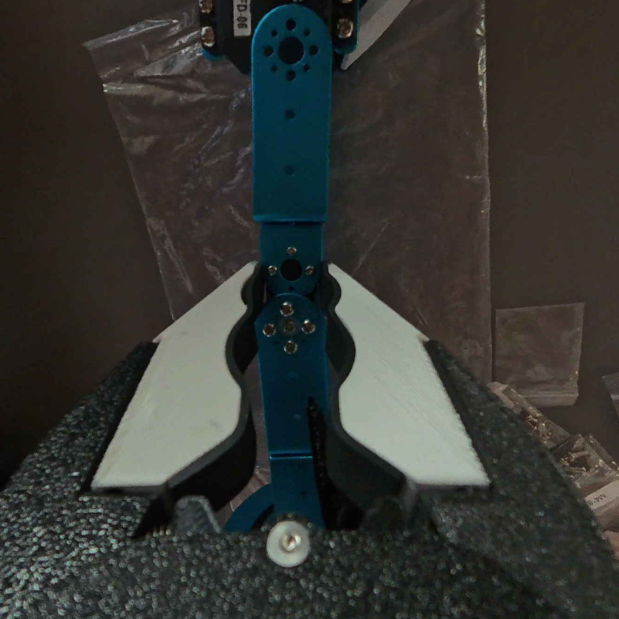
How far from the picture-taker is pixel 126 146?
0.631 feet

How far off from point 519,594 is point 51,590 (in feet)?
0.19

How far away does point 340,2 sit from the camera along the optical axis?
0.415 ft

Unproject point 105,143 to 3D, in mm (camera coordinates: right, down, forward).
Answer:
(-110, -89, 193)

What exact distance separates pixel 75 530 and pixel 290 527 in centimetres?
3.3

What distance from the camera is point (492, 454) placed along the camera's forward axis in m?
0.07

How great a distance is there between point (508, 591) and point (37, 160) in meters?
0.26

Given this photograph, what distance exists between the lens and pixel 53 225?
0.698ft

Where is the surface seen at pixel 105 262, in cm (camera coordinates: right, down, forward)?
(-12.3, -2.8, 21.7)

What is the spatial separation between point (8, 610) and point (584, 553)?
0.08 meters

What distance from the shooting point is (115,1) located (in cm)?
17.0

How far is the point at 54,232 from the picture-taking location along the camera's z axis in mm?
214

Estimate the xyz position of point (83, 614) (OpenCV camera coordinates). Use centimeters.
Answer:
(-2.7, 3.6, 4.4)

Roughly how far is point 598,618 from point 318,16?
6.01 inches

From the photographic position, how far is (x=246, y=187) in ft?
0.63

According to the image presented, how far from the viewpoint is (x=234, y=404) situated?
0.08 metres

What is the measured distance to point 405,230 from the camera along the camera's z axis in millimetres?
191
